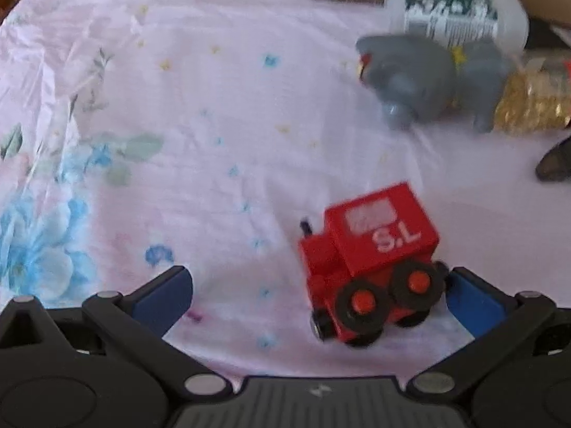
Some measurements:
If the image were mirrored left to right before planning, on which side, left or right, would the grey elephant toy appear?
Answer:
Left.
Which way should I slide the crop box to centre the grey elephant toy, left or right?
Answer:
Right.
